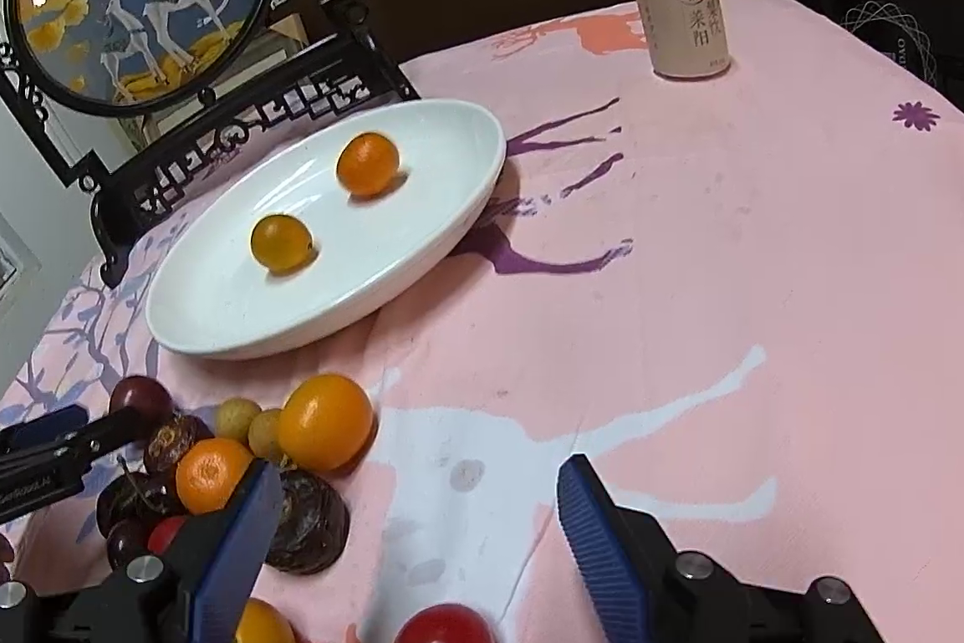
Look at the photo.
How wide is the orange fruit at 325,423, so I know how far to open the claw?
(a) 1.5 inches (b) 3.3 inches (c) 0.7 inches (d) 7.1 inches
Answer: (a) 1.5 inches
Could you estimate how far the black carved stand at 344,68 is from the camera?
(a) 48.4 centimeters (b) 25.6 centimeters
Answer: (a) 48.4 centimeters
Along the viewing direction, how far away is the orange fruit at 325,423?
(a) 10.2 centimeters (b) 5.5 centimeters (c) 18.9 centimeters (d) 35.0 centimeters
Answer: (c) 18.9 centimeters
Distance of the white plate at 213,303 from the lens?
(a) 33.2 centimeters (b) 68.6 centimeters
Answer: (a) 33.2 centimeters
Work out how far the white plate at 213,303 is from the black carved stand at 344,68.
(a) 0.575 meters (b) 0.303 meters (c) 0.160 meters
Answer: (b) 0.303 meters
